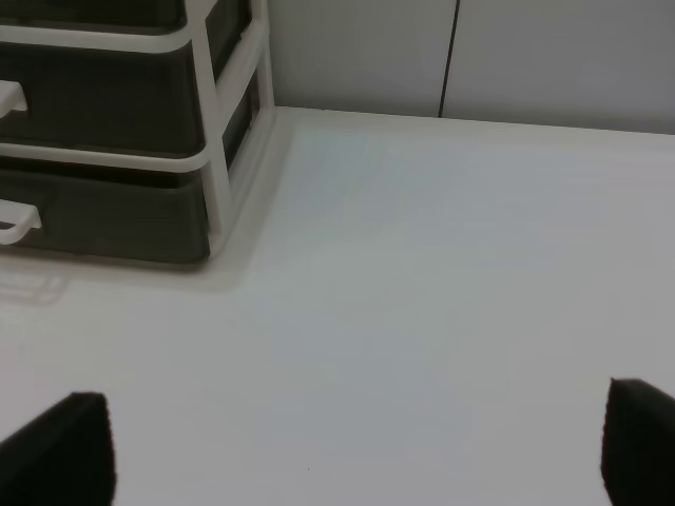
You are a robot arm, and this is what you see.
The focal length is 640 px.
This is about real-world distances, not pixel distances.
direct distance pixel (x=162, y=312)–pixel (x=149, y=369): 48 mm
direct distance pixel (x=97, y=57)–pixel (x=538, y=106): 466 mm
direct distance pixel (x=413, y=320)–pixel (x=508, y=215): 150 mm
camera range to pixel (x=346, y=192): 572 mm
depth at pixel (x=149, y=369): 437 mm
